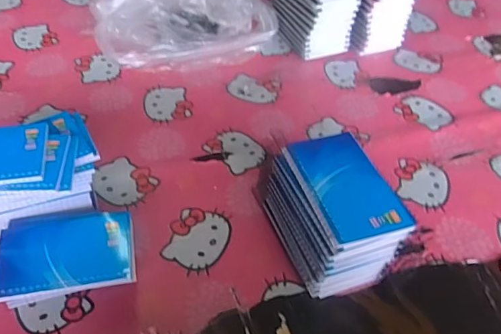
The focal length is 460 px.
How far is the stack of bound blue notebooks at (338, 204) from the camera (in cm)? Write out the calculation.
Edges: (289, 143), (375, 281)
Actual size ≈ 17.7 cm
Size in the image = sqrt((375 - 289)^2 + (281 - 143)^2) = 163 px
Distance = focal length * actual size / size in the image = 460 * 17.7 / 163 = 50.0 cm
